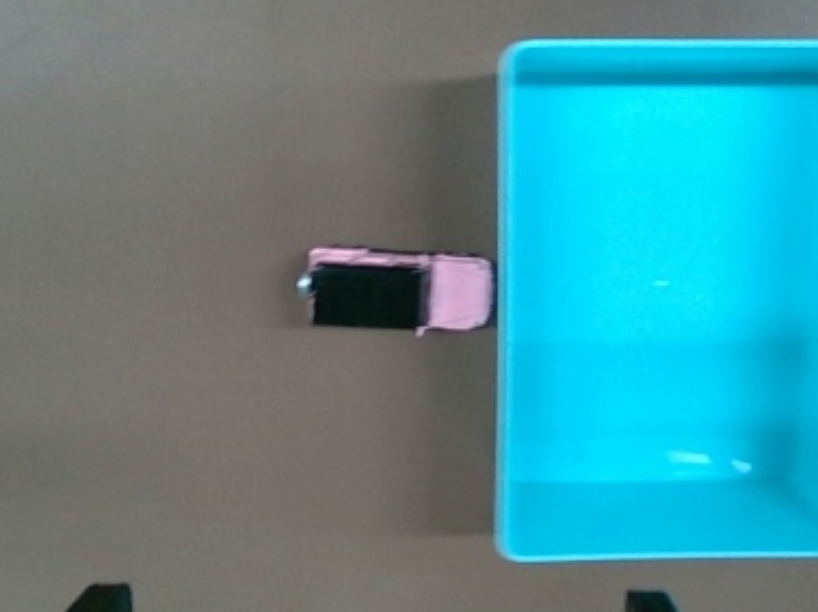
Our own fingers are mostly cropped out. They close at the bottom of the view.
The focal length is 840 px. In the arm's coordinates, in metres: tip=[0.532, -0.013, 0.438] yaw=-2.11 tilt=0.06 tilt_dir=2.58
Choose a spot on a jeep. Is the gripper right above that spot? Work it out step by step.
Jeep: pixel (394, 295)
Spot straight below the gripper: (420, 286)
Offset right in the image ≈ -0.017 m
Offset up in the image ≈ -0.006 m
Image right, in the arm's axes = (cos(yaw), sin(yaw)) = (cos(-2.11), sin(-2.11)) = (-0.513, -0.858)
Image up, in the arm's axes = (-sin(yaw), cos(yaw)) = (0.858, -0.513)
Move = offset right × image right + offset up × image up = -0.017 × (-0.513, -0.858) + (-0.006) × (0.858, -0.513) = (0.004, 0.018) m
Goal = tip + move = (0.532, -0.013) + (0.004, 0.018) = (0.536, 0.005) m
Length of the move = √(0.004² + 0.018²) = 0.018 m
Lined up (within 0.02 m)? 0.018 < 0.02, so yes
